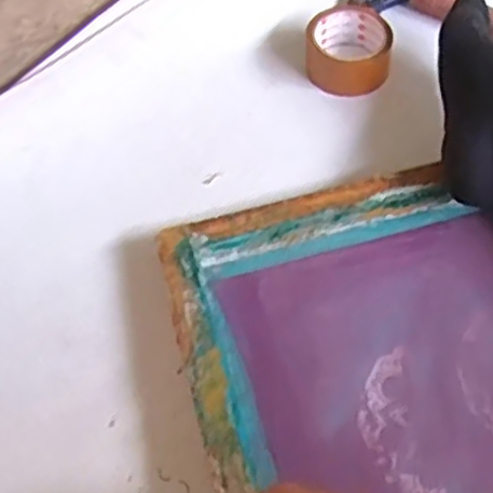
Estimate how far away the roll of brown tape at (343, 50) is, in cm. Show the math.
Edge pixels: (349, 3), (349, 97)
True size ≈ 10.7 cm
Size in the image = 97 − 3 = 94 px
Focal length ≈ 720 px
Distance = focal length × true size / size in the image = 720 × 10.7 / 94 = 82.0 cm
